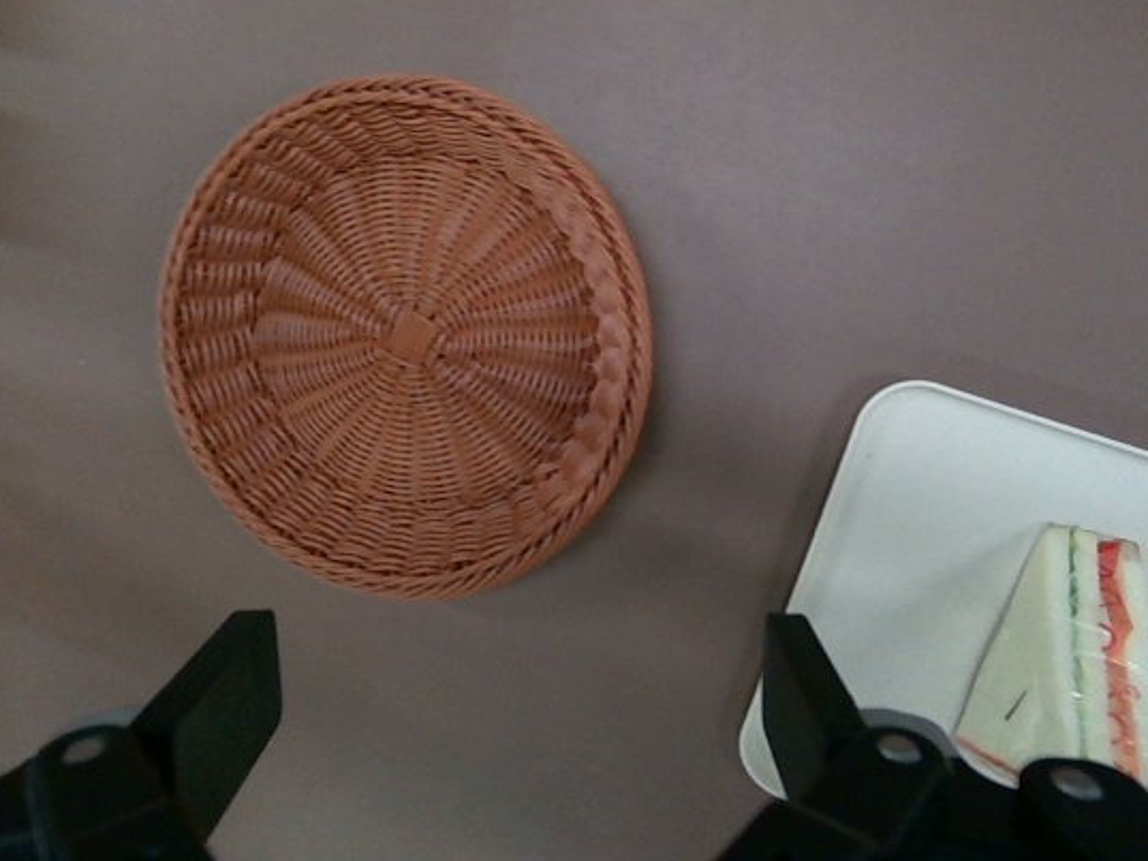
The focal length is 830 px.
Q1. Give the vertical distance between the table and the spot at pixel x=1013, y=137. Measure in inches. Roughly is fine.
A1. 0 inches

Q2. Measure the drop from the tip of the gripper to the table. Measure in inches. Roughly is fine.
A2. 13 inches

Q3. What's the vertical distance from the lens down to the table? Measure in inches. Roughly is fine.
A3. 19 inches

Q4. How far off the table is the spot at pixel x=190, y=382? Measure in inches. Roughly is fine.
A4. 2 inches

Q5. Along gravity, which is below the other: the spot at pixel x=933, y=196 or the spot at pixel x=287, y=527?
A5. The spot at pixel x=933, y=196

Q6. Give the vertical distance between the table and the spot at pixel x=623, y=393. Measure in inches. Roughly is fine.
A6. 2 inches

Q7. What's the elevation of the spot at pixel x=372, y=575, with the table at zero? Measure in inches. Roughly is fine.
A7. 2 inches

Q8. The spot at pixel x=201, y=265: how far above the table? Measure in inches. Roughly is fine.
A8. 2 inches

